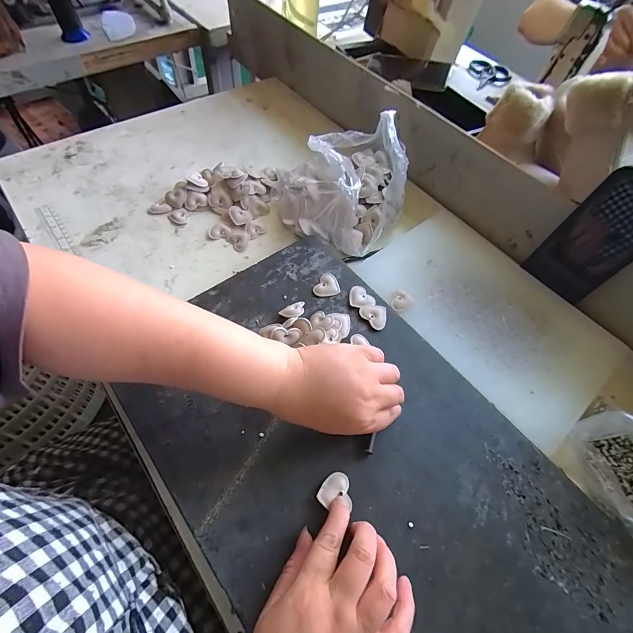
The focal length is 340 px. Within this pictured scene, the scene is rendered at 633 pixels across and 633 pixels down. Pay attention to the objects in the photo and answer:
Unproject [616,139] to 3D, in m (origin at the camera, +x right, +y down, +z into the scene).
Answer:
(0.334, -0.197, 0.378)

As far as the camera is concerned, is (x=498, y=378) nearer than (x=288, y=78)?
Yes

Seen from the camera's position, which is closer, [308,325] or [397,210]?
[308,325]

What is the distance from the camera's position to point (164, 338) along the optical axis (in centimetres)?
23.8

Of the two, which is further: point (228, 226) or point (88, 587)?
point (228, 226)

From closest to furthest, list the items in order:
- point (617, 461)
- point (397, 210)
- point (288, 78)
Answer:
point (617, 461)
point (397, 210)
point (288, 78)

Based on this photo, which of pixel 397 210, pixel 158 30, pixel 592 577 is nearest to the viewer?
pixel 592 577

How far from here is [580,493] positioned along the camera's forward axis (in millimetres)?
320

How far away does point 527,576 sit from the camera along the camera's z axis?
0.29 m

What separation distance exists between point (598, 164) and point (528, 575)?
43.8 centimetres

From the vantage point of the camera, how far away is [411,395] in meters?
0.36

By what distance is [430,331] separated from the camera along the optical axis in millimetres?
401

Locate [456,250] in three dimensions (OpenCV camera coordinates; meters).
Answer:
(0.196, -0.092, 0.475)

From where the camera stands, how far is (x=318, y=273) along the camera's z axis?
433 millimetres

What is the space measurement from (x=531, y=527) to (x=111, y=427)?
49.6 cm

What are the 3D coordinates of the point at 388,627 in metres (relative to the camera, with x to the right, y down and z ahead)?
(0.049, 0.212, 0.231)

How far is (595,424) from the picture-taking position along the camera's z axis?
0.34 m

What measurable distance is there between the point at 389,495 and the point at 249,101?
717 mm

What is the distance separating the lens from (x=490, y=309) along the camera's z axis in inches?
16.72

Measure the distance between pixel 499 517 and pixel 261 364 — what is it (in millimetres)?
257

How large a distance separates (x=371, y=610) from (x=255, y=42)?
919 millimetres

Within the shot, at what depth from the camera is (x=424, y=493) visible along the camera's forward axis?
31.2 cm

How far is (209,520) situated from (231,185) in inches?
16.78
